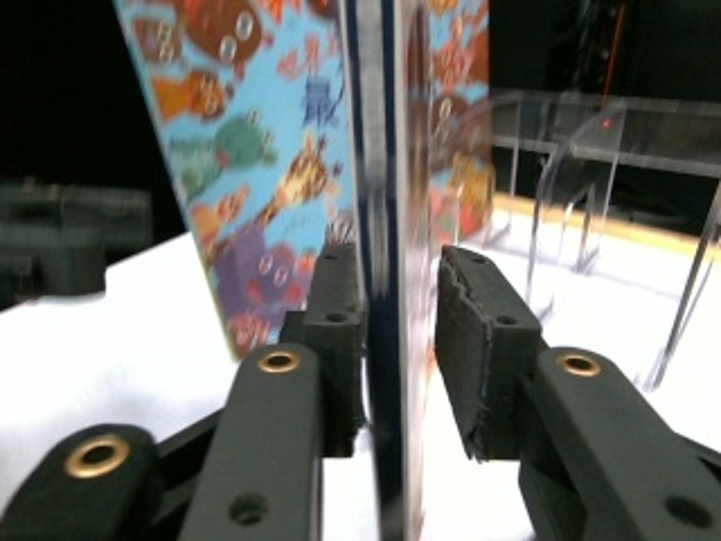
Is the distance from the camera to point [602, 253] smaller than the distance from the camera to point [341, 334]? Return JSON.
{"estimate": false}
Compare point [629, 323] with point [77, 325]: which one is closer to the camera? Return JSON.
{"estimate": "point [629, 323]"}
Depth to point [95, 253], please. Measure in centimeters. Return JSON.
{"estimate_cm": 17.2}
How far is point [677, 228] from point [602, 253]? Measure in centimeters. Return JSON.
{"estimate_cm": 161.0}
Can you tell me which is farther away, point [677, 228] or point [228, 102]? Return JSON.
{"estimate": "point [677, 228]"}
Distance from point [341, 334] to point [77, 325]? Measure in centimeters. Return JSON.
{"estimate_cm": 38.5}
